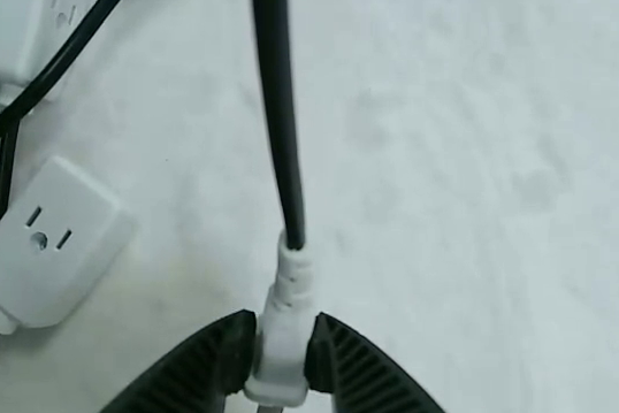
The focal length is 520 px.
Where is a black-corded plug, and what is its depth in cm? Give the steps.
Pixel: (283, 331)
Edge pixels: (259, 324), (310, 335)
Apparent size = √((310 − 259)² + (335 − 324)²) = 52 px
Physical size ≈ 1.3 cm
Distance = focal length × physical size ÷ apparent size = 520 × 1.3 ÷ 52 = 13.0 cm
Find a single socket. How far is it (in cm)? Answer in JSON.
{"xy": [45, 244], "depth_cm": 16.0}
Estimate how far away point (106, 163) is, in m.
0.18
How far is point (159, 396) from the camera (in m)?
0.10
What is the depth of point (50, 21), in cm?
16.7
